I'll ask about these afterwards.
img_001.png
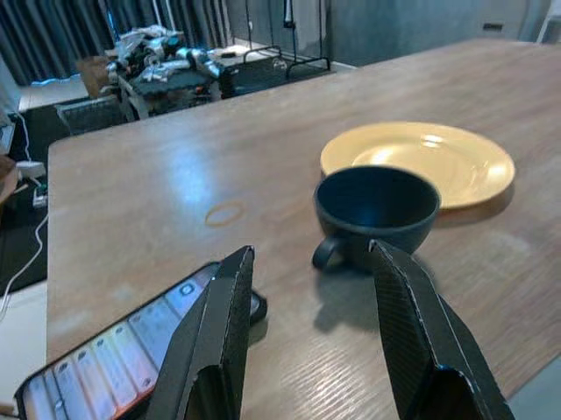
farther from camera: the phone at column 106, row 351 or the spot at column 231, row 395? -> the phone at column 106, row 351
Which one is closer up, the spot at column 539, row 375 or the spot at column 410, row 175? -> the spot at column 539, row 375
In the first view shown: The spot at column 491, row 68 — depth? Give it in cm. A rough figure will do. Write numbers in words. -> seventy-seven centimetres
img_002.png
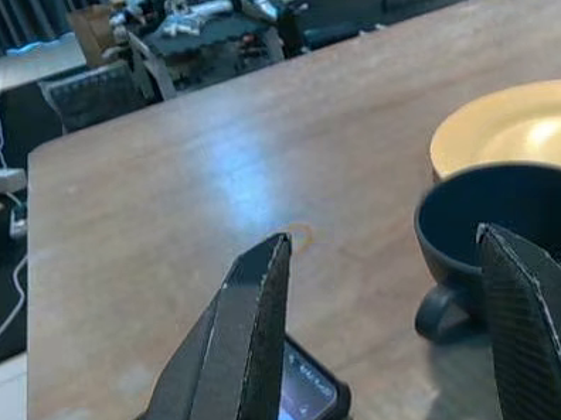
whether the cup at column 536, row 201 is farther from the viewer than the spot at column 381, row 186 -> no
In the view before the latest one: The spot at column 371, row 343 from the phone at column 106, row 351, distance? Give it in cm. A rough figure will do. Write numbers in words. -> eighteen centimetres
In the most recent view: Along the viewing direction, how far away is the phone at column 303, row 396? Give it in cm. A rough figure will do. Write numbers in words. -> twenty-eight centimetres
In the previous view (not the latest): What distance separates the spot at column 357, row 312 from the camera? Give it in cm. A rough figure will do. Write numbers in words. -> twenty-seven centimetres
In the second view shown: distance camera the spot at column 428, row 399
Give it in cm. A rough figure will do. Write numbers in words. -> twenty-eight centimetres
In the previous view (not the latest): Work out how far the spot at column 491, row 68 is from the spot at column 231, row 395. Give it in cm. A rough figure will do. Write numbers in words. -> ninety-one centimetres
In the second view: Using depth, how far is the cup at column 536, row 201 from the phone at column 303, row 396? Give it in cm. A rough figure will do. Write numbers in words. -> sixteen centimetres
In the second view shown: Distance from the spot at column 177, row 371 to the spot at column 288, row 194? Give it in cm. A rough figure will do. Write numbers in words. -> forty centimetres
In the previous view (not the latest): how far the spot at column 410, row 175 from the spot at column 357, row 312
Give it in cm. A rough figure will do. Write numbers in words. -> twelve centimetres
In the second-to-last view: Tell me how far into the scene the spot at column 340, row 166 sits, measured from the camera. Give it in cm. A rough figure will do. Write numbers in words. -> forty-four centimetres
